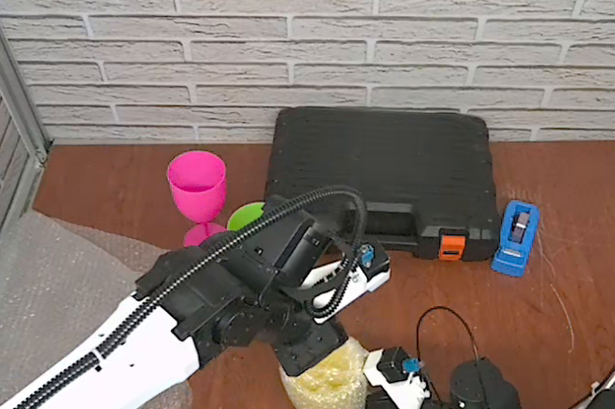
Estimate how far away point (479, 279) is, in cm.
105.6
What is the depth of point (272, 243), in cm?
55.6
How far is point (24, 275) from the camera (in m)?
1.03
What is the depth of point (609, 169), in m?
1.22
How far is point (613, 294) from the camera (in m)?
1.04
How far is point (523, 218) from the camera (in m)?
1.06
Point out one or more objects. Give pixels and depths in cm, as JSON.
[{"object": "blue tape dispenser", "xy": [519, 225], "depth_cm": 105.6}]
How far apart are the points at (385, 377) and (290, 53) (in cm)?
58.9
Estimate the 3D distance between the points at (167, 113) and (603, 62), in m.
0.76
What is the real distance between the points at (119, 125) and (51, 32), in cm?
20.9
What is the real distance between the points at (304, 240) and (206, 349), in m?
0.12
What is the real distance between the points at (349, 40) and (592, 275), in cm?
53.8
